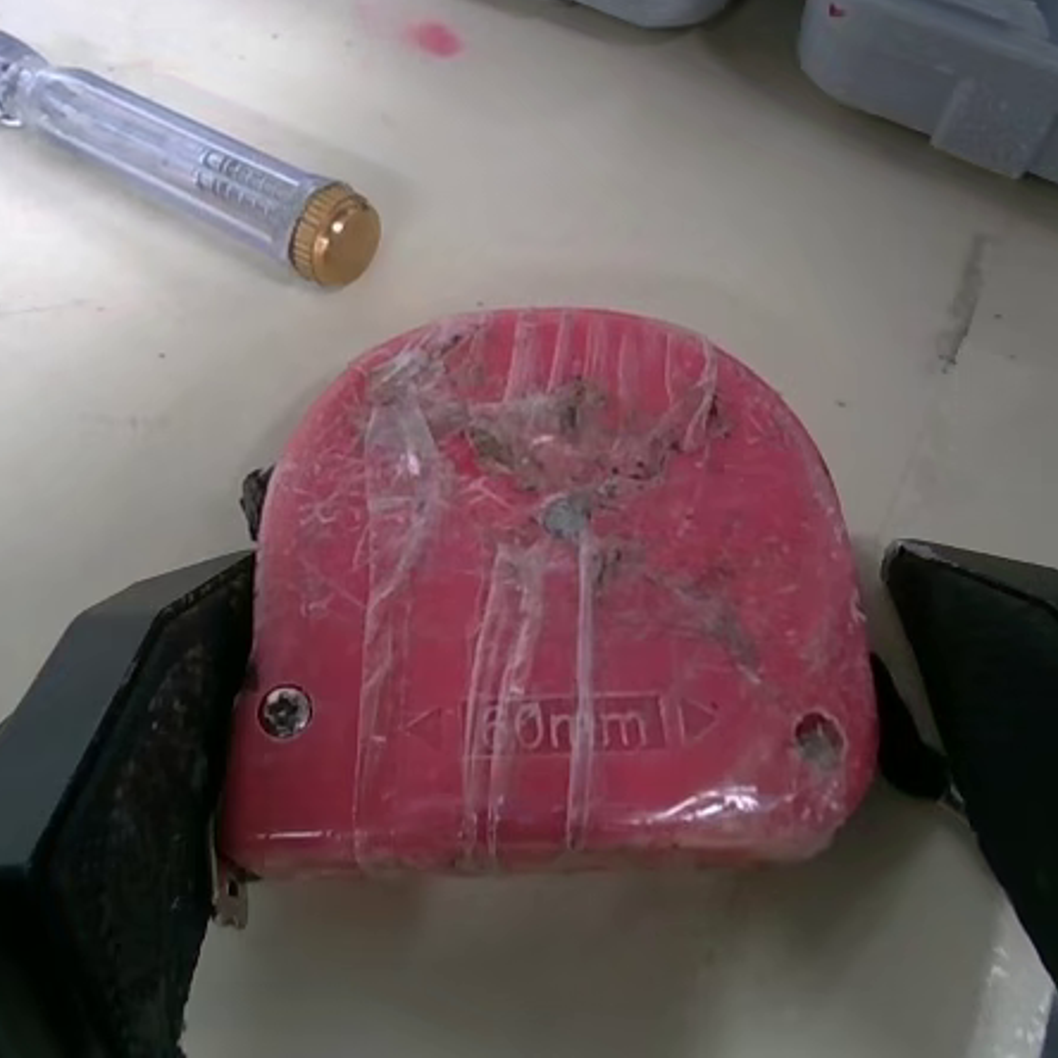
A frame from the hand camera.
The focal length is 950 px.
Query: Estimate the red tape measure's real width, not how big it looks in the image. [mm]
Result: 54 mm
